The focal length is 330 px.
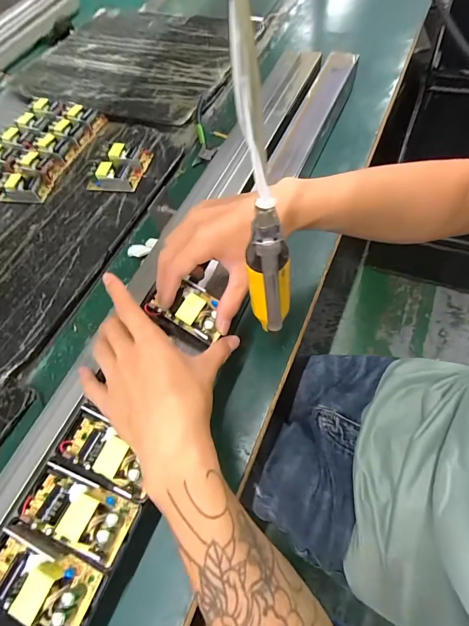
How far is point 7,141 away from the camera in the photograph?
0.590 metres

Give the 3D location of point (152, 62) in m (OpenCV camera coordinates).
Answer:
(-0.172, -0.527, 0.694)

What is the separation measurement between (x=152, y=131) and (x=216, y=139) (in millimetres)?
114

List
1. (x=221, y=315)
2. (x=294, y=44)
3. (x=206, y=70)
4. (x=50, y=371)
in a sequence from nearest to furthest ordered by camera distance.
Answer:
(x=221, y=315)
(x=50, y=371)
(x=206, y=70)
(x=294, y=44)

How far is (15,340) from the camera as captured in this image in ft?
1.358

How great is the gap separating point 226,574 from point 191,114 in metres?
0.648

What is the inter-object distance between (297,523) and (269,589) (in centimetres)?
24.1

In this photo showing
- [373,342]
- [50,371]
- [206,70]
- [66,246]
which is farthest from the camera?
[373,342]

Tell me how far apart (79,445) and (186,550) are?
13.8 cm

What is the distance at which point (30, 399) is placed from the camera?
1.293ft

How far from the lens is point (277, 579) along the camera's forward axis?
230 mm

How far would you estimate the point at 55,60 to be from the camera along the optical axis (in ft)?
2.399

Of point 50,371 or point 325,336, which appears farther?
point 325,336

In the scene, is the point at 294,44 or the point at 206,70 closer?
the point at 206,70

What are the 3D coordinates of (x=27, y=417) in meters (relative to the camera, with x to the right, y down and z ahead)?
(-0.241, 0.122, 0.383)

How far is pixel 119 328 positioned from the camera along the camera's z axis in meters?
0.285

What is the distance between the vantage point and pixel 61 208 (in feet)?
1.707

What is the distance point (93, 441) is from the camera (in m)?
0.285

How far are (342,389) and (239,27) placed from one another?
1.489 feet

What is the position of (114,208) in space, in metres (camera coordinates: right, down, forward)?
(-0.187, -0.162, 0.512)

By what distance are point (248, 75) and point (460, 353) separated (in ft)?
3.972

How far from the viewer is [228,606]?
21.1 cm

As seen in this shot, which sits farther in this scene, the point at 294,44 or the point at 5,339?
the point at 294,44
